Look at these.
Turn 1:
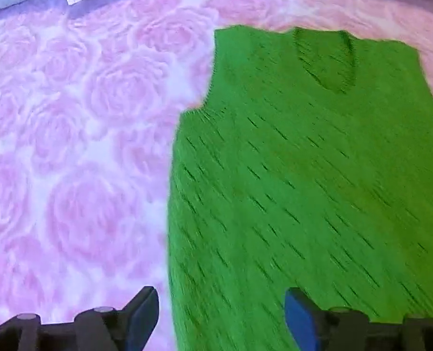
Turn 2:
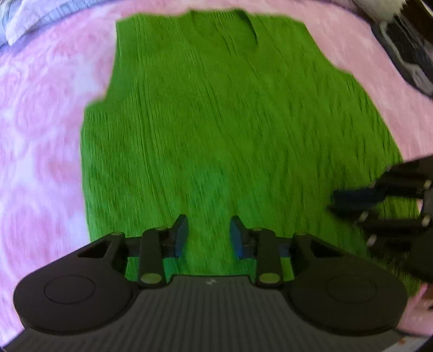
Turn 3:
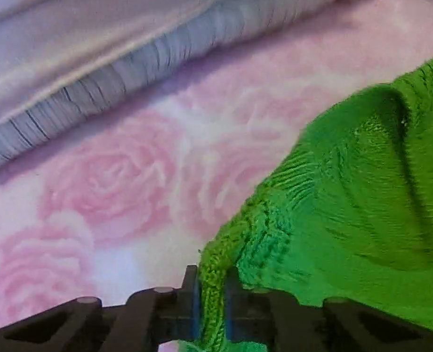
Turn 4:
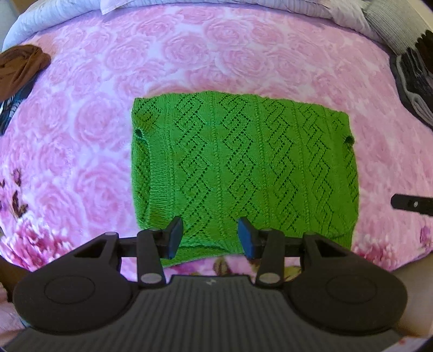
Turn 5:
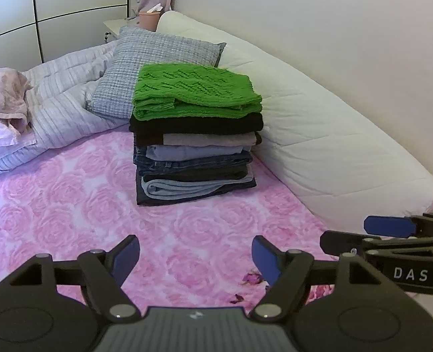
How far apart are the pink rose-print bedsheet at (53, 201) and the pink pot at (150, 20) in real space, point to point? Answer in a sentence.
It comes to 116.8 centimeters.
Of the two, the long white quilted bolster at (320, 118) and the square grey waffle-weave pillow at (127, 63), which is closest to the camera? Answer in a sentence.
Pretty sure it's the long white quilted bolster.
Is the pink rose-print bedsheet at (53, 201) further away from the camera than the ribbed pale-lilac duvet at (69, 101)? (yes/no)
no
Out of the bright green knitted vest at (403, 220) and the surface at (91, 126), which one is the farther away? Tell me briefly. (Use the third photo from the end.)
the surface at (91, 126)
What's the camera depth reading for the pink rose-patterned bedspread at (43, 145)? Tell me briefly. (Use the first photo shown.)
Looks like 45.3 centimeters.
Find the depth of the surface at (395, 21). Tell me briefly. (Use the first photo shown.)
56.1 centimeters, roughly.
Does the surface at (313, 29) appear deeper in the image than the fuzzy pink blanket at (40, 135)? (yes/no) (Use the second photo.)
yes
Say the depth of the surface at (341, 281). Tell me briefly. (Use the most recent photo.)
Estimated at 7.2 centimeters.
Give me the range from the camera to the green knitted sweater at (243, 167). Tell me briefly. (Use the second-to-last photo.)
30.0 centimeters from the camera.
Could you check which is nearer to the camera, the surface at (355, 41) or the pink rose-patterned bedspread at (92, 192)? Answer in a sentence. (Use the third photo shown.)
The pink rose-patterned bedspread at (92, 192) is in front.
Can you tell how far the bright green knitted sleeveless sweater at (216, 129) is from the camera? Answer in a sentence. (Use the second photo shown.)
I'd say 19.9 centimeters.
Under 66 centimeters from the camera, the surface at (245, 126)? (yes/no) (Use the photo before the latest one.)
yes
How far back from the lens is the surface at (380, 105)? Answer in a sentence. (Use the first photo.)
I'd estimate 43.7 centimeters.
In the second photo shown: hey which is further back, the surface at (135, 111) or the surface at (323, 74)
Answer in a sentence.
The surface at (323, 74) sits farther back.
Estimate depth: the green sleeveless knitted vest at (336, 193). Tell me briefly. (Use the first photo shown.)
Approximately 37.3 centimeters.
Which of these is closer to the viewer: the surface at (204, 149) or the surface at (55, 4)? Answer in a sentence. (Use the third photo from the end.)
The surface at (55, 4) is nearer the lens.
